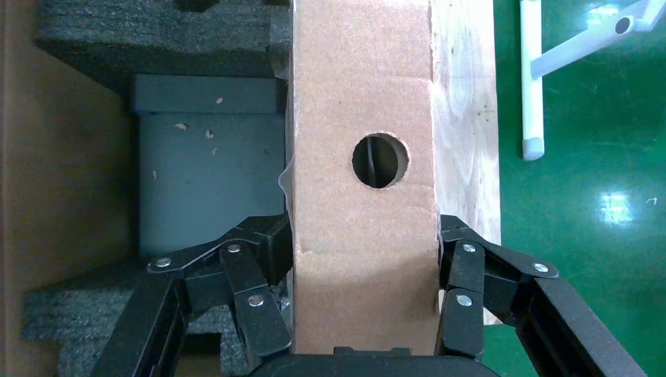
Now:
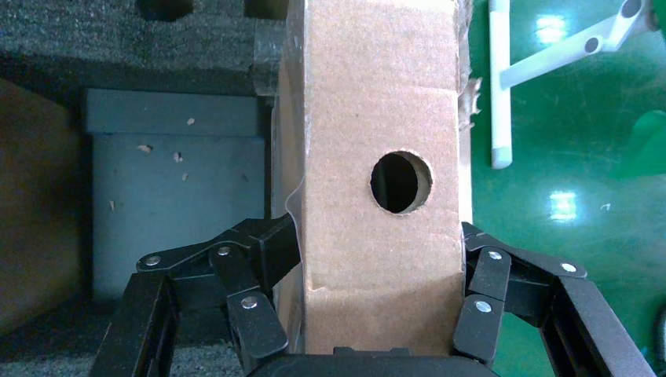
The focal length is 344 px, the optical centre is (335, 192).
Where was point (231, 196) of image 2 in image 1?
[254, 168]
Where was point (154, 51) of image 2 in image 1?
[187, 37]
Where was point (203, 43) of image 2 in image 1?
[227, 28]
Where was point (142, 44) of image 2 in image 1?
[178, 31]
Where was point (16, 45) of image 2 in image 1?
[82, 35]
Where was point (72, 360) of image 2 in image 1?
[122, 293]
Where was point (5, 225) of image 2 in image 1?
[72, 185]
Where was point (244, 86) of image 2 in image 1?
[264, 66]
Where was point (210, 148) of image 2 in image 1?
[236, 126]
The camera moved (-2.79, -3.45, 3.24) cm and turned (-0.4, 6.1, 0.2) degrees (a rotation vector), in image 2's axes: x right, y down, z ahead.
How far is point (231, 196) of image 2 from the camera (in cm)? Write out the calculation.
Same point in image 1: (254, 168)
Lens distortion: small
Without the rotation = (254, 168) rotated by (0.4, -6.1, -0.2) degrees = (214, 165)
Disparity in y = 165 - 196 = -31 px
Pixels from centre = 165 - 192 = -27 px
Depth = (focal length · move down - pixels from centre · move ahead) / disparity = (344 · (-3.45) - (-27) · 3.24) / (-31) = (-1186.8 - (-87.48)) / (-31) = -1099.32 / (-31) = 35.5 cm
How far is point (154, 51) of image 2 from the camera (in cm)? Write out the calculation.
Same point in image 1: (187, 37)
Lens distortion: small
Without the rotation = (187, 37) rotated by (0.4, -6.1, -0.2) degrees = (140, 26)
Disparity in y = 26 - 51 = -25 px
Pixels from centre = 26 - 192 = -166 px
Depth = (focal length · move down - pixels from centre · move ahead) / disparity = (344 · (-3.45) - (-166) · 3.24) / (-25) = (-1186.8 - (-537.84)) / (-25) = -648.96 / (-25) = 26.0 cm
